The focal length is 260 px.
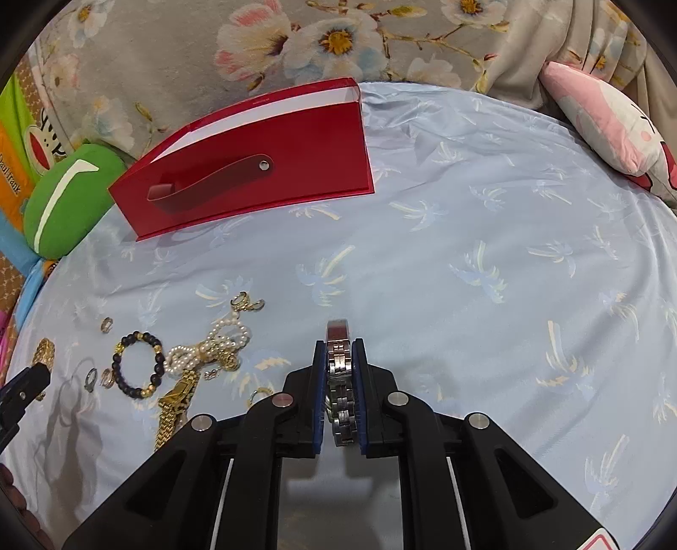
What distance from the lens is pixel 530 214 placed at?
0.192 m

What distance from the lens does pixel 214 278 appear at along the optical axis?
198 millimetres

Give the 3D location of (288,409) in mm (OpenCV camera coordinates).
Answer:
(-15, 39, 69)

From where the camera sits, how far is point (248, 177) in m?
0.229

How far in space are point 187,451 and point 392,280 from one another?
0.146 meters

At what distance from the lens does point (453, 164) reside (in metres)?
0.257

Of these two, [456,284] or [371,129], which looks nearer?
[456,284]

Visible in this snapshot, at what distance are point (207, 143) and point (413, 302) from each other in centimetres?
22.0

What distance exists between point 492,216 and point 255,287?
0.665 ft

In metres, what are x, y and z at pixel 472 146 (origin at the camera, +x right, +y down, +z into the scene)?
(0.181, -0.176, 0.293)

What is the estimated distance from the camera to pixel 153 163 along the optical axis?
204 millimetres

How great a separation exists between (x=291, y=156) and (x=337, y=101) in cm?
24.4

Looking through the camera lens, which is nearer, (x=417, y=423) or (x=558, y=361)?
(x=417, y=423)

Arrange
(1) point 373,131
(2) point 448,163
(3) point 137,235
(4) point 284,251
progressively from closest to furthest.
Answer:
(4) point 284,251
(2) point 448,163
(3) point 137,235
(1) point 373,131

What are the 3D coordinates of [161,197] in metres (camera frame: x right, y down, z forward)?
(-0.184, -0.083, 0.221)

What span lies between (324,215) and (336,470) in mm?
196

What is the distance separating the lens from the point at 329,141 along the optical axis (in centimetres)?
20.9

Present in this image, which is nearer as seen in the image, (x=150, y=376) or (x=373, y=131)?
(x=150, y=376)

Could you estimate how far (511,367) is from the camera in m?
0.112

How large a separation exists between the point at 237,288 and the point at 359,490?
0.510 feet

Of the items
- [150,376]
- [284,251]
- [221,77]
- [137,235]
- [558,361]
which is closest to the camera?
[558,361]

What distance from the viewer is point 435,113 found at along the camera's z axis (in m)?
0.355

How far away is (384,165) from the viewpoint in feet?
0.930
